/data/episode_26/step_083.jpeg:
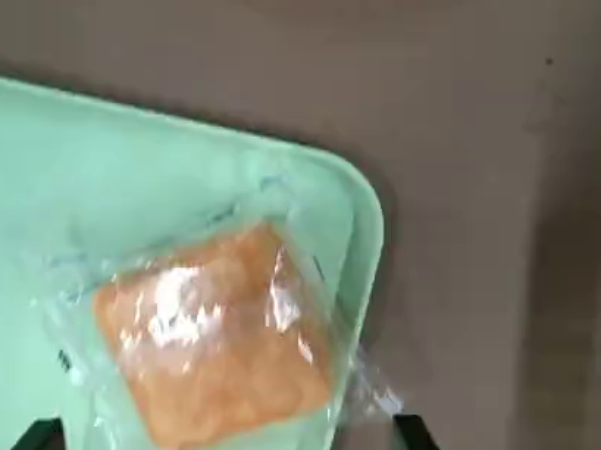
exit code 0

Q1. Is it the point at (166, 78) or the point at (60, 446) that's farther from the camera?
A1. point at (166, 78)

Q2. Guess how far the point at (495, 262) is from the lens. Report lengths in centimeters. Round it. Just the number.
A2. 26

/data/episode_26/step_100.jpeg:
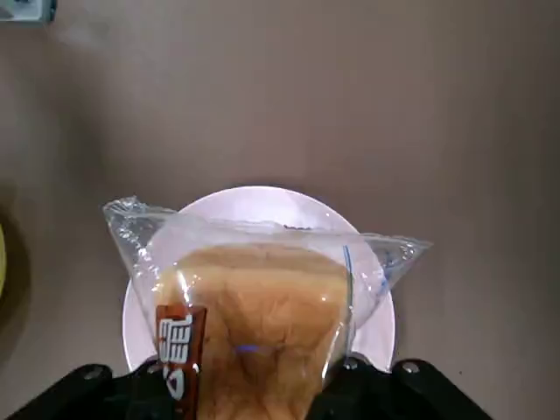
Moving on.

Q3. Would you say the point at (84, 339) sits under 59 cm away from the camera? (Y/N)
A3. Y.

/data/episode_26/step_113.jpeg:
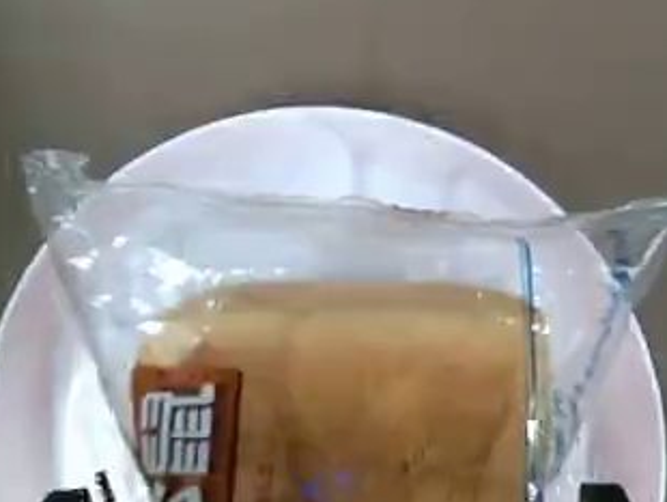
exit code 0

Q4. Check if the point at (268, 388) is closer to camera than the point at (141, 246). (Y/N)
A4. Y.

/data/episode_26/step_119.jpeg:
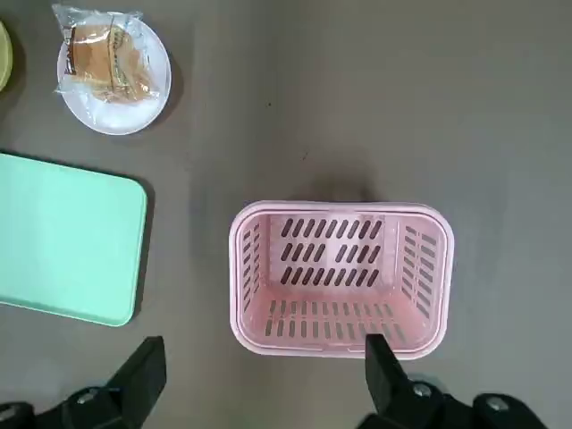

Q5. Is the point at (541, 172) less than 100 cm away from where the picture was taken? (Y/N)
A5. Y.

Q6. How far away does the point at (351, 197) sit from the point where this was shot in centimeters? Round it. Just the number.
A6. 56

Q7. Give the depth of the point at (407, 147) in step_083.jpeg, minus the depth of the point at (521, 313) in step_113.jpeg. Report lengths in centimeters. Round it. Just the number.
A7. 10

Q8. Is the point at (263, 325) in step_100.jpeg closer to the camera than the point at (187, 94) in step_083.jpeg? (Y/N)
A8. Y.

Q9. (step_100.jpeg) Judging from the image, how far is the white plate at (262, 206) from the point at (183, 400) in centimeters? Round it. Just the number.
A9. 15

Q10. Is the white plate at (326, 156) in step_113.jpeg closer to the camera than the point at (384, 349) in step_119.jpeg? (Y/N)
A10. N.

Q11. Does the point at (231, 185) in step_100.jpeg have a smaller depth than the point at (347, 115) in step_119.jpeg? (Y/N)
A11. Y.

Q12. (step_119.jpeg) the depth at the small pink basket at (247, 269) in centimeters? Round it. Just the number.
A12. 48

